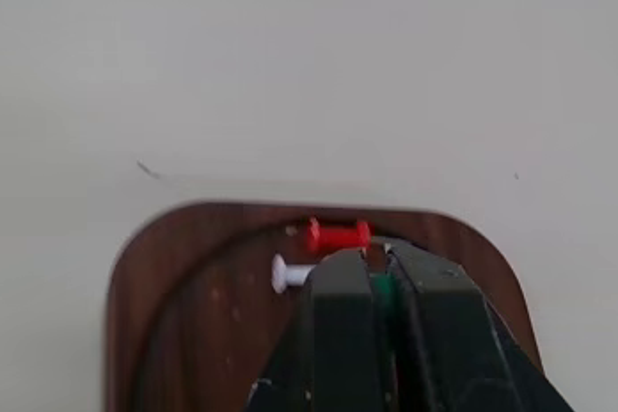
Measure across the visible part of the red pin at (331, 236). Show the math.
True span ≈ 1.4 cm
Edges: (306, 236), (370, 236)
Apparent span = 370 − 306 = 64 px
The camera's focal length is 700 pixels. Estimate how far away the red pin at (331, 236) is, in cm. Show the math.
Distance from the camera = focal length × true span ÷ apparent span = 700 × 1.4 ÷ 64 = 15.3 cm
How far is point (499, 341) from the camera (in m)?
0.070
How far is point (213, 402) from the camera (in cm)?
12.5
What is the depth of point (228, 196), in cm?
15.7
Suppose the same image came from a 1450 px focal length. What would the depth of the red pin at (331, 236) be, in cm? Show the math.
Distance from the camera = focal length × true span ÷ apparent span = 1450 × 1.4 ÷ 64 = 31.7 cm
